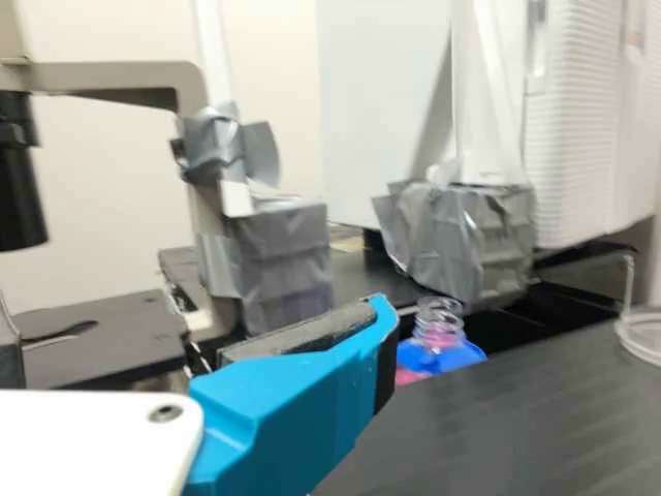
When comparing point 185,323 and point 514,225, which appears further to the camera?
point 514,225

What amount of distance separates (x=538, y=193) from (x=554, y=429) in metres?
0.293

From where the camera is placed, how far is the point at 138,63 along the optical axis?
33.5 cm

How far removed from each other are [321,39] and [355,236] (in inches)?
13.33

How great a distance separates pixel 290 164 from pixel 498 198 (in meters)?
0.824

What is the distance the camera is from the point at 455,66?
500 millimetres

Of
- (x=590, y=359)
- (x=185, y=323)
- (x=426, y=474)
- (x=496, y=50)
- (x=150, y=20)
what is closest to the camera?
(x=426, y=474)

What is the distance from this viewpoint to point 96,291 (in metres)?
1.097

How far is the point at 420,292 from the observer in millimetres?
497

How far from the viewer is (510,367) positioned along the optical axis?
0.328m

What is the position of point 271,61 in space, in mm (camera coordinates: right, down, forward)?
(-150, -472, 1144)

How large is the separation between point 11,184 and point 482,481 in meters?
0.351

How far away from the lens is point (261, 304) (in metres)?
0.388

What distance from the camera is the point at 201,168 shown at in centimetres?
35.5

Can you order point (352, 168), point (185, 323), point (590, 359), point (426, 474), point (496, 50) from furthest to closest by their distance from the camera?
point (352, 168), point (496, 50), point (185, 323), point (590, 359), point (426, 474)

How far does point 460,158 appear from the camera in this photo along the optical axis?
1.642ft

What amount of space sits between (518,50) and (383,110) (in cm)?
19.7

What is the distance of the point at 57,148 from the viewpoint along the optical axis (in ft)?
3.326

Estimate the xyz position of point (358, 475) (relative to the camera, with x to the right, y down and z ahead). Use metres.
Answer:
(0.014, 0.115, 0.229)

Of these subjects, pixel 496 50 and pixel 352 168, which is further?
pixel 352 168

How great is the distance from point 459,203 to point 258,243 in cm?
20.6

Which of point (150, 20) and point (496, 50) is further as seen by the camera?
point (150, 20)

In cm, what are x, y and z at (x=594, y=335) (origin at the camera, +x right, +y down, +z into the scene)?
(21.5, 7.1, 37.1)
